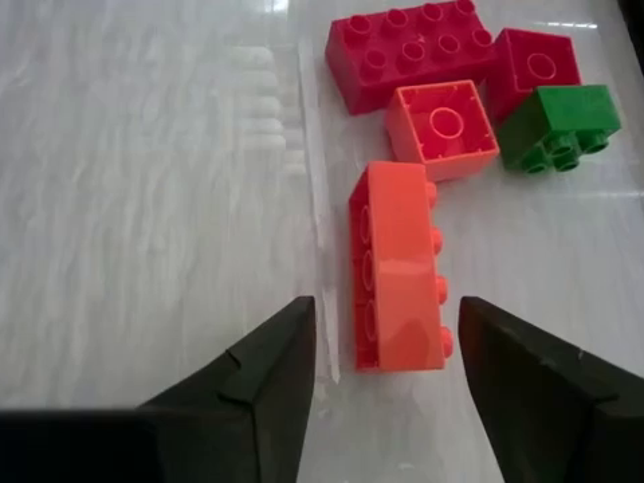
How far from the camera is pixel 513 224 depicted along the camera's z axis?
0.182 meters

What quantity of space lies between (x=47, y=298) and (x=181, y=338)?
0.044m

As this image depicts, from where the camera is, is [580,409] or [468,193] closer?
[580,409]

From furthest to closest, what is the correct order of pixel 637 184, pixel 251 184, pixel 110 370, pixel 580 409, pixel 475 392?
pixel 637 184 → pixel 251 184 → pixel 110 370 → pixel 475 392 → pixel 580 409

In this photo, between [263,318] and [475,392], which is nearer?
[475,392]

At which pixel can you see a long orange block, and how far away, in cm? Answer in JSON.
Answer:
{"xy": [397, 274], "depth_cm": 13.3}

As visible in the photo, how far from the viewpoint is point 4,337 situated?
0.140 meters

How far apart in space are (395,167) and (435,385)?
0.079 meters

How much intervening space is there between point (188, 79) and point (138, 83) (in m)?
0.018

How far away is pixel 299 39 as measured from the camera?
0.630ft

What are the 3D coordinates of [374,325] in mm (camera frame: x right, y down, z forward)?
(17, 26, 136)

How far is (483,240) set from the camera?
17.7 centimetres

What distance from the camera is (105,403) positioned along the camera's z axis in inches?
5.46

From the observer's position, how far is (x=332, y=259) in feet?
0.539

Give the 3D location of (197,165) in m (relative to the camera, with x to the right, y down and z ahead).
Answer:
(-0.046, -0.028, 0.167)

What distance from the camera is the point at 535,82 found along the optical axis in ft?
0.577

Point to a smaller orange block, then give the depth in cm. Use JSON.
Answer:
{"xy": [447, 128], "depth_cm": 16.7}

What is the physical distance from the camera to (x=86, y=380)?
14.0cm

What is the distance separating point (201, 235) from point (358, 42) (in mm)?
96

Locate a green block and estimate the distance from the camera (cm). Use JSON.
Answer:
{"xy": [561, 128], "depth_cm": 15.9}
